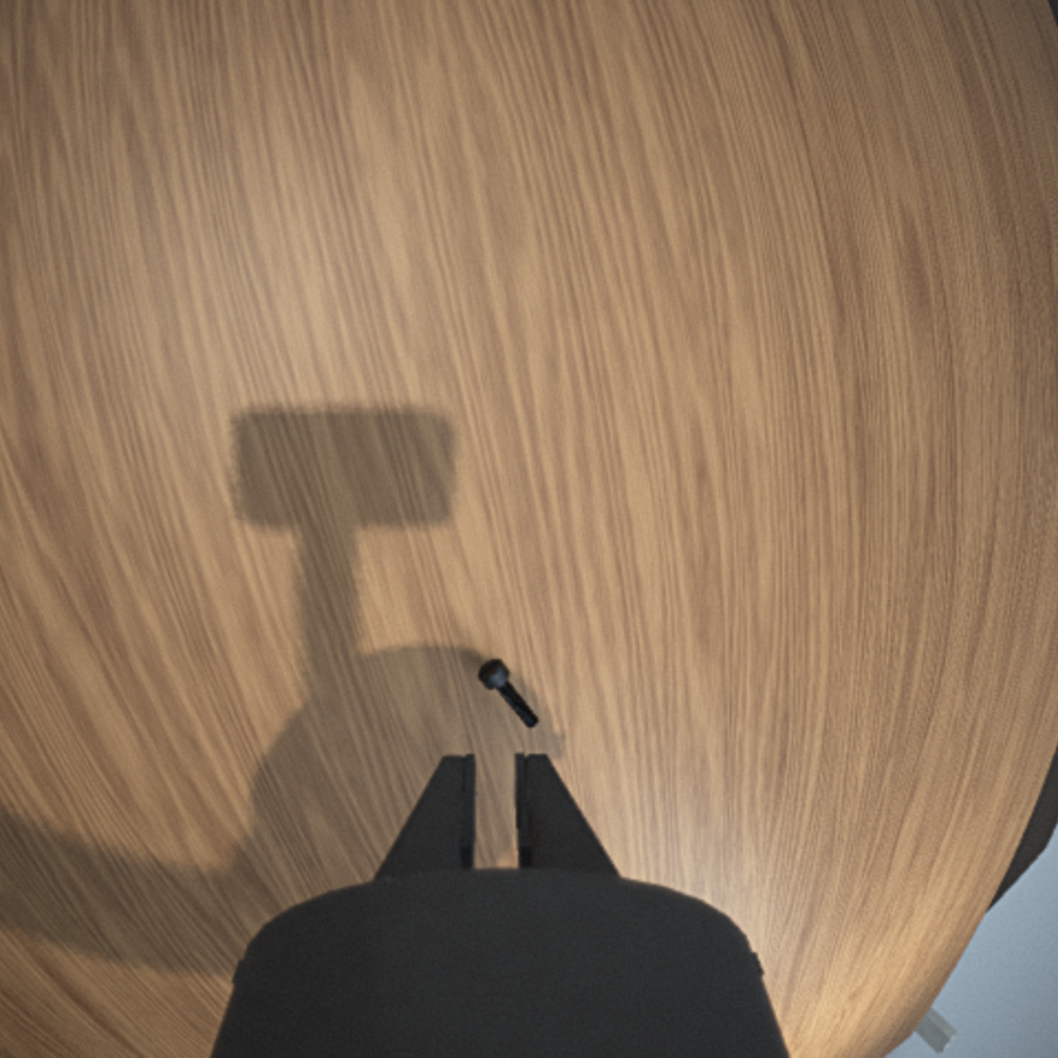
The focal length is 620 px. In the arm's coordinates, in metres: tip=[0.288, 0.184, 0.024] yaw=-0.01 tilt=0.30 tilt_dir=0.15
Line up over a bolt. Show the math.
Bolt: at (508, 691)
Where the gripper would land: (444, 673)
Offset right in the picture ≈ 0.019 m
Offset up in the picture ≈ -0.006 m
Picture right, in the arm's axes = (cos(yaw), sin(yaw)) = (cos(-0.01), sin(-0.01)) = (1.000, -0.010)
Picture up, in the arm's axes = (-sin(yaw), cos(yaw)) = (0.010, 1.000)
Move = offset right × picture right + offset up × picture up = 0.019 × (1.000, -0.010) + (-0.006) × (0.010, 1.000) = (0.019, -0.006) m
Target = tip + move = (0.288, 0.184) + (0.019, -0.006) = (0.307, 0.178) m
Distance to move = √(0.019² + (-0.006)²) = 0.01992 m
Already lined up (within 0.02 m)? 0.01992 < 0.02, so yes
